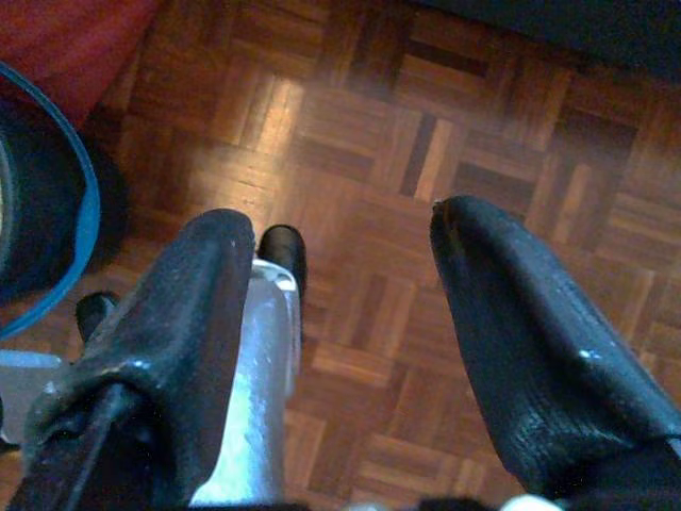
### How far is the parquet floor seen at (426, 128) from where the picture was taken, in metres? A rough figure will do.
0.65 m

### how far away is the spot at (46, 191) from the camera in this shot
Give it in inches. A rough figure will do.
17 in

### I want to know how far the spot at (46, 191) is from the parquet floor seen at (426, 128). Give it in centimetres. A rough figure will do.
50 cm

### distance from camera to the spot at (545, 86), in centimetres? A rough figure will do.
65 cm

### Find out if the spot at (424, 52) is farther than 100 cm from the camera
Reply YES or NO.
NO

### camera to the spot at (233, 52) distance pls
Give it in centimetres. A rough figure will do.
63 cm

